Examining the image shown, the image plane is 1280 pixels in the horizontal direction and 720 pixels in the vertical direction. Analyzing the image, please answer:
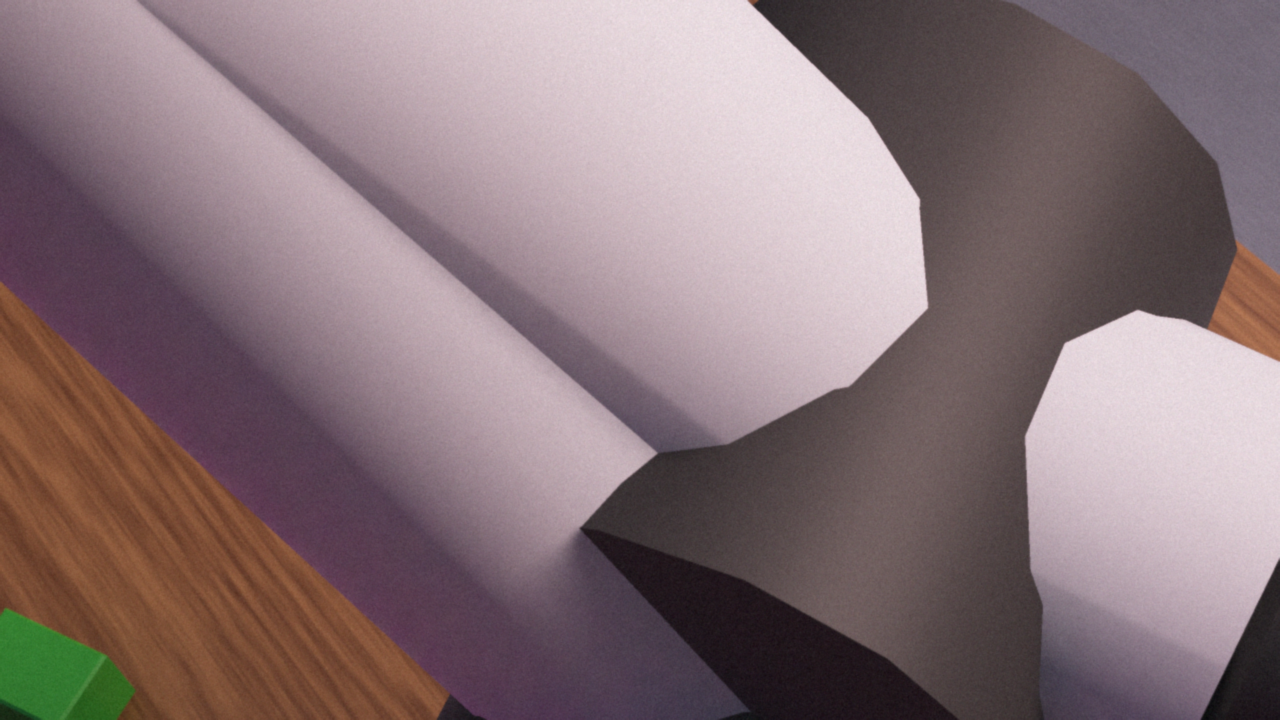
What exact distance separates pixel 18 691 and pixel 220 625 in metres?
0.058

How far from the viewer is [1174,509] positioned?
300 mm

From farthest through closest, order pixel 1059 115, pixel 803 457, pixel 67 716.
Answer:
pixel 67 716 → pixel 1059 115 → pixel 803 457

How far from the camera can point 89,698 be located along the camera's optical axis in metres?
0.574

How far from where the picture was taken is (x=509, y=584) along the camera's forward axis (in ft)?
0.977

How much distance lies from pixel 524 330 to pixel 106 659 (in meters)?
0.336

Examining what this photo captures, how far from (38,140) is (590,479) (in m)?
0.089

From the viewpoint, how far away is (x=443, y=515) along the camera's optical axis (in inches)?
11.32

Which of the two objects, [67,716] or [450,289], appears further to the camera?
[67,716]

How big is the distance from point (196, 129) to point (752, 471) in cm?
9.1

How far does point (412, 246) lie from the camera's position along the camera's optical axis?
264 mm

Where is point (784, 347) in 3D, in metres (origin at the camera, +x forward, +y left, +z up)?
(0.291, -0.020, 0.002)

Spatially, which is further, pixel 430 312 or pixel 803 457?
pixel 803 457

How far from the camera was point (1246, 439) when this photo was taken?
0.305 m

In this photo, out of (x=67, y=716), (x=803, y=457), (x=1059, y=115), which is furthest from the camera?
(x=67, y=716)

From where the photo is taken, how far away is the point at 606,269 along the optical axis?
10.79 inches

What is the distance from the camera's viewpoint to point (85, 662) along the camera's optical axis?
574 millimetres

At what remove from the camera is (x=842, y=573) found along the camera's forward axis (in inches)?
11.32

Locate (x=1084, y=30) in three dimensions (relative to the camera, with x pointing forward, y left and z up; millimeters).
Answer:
(1812, -374, 278)

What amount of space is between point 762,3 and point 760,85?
6.9cm

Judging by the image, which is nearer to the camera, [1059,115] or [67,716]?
[1059,115]

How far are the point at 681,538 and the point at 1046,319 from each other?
0.215ft

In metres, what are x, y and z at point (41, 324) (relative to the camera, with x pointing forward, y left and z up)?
(0.670, 0.186, 0.011)
